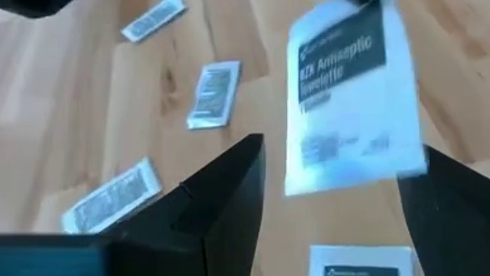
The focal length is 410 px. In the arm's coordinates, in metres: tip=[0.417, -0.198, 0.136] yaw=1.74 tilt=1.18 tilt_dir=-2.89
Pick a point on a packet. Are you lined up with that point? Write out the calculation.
Packet: pixel (353, 110)
Spot straight below the gripper: (339, 159)
Gap right in the image ≈ 0.005 m
Gap up in the image ≈ 0.007 m
Image right, in the arm's axes = (cos(yaw), sin(yaw)) = (cos(1.74), sin(1.74)) = (-0.168, 0.986)
Image up, in the arm's axes = (-sin(yaw), cos(yaw)) = (-0.986, -0.168)
Move = gap right × image right + gap up × image up = 0.005 × (-0.168, 0.986) + 0.007 × (-0.986, -0.168) = (-0.008, 0.004) m
New position = tip + move = (0.417, -0.198) + (-0.008, 0.004) = (0.409, -0.194) m
Distance to move = √((-0.008)² + 0.004²) = 0.009 m
Lined up (within 0.02 m)? 0.009 < 0.02, so yes
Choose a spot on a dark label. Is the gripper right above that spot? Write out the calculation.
Dark label: pixel (344, 52)
Spot straight below the gripper: (339, 159)
Gap right in the image ≈ 0.005 m
Gap up in the image ≈ 0.024 m
Image right, in the arm's axes = (cos(yaw), sin(yaw)) = (cos(1.74), sin(1.74)) = (-0.168, 0.986)
Image up, in the arm's axes = (-sin(yaw), cos(yaw)) = (-0.986, -0.168)
Move = gap right × image right + gap up × image up = 0.005 × (-0.168, 0.986) + 0.024 × (-0.986, -0.168) = (-0.025, 0.001) m
New position = tip + move = (0.417, -0.198) + (-0.025, 0.001) = (0.392, -0.197) m
Distance to move = √((-0.025)² + 0.001²) = 0.025 m
Lined up (within 0.02 m)? 0.025 ≥ 0.02, so no
